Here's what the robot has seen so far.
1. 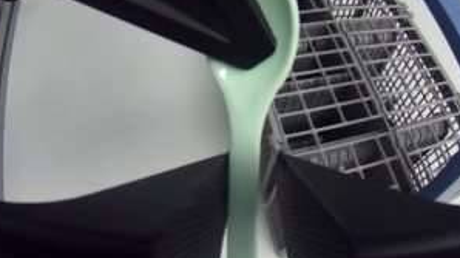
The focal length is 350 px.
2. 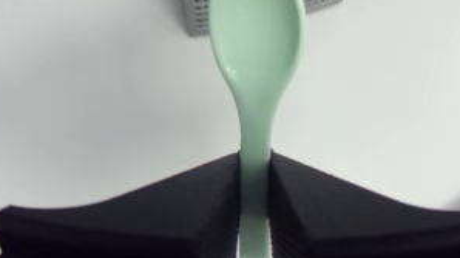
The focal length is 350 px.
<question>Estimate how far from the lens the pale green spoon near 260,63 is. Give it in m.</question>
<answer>0.09m</answer>
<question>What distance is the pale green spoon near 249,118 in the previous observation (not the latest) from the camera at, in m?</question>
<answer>0.10m</answer>
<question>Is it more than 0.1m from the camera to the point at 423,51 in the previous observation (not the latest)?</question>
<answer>yes</answer>
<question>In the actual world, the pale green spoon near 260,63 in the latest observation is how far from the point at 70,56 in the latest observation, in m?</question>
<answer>0.25m</answer>
